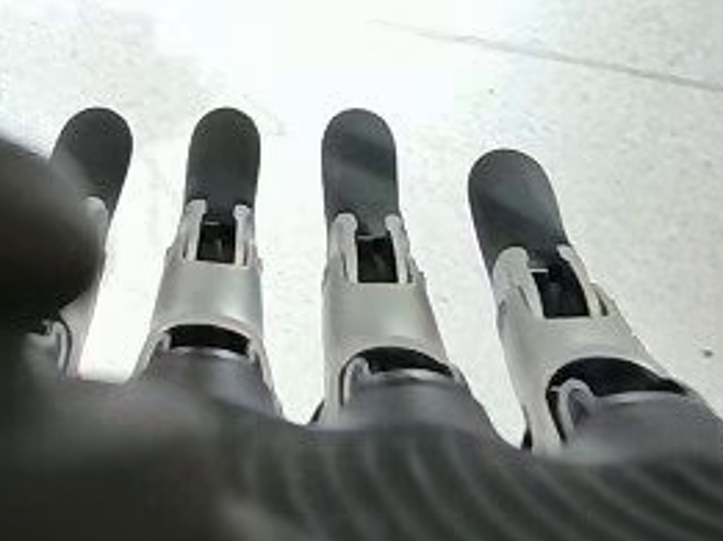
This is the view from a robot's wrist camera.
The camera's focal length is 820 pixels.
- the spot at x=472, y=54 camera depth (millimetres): 573
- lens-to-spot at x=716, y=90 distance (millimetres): 598
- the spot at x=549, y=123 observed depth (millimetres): 599
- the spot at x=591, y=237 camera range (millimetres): 638
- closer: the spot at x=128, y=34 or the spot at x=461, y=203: spot at x=128, y=34
